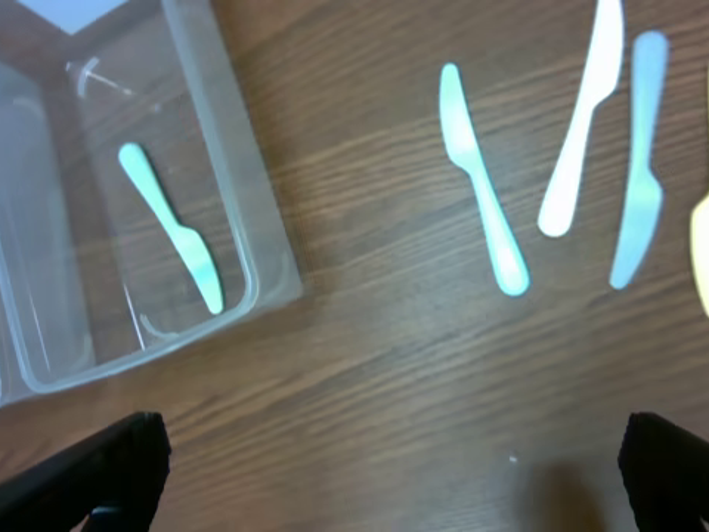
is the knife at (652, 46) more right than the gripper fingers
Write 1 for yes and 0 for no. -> 1
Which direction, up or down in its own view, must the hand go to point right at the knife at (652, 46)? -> Move up in the image.
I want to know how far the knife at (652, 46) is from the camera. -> It's about 32 centimeters away.
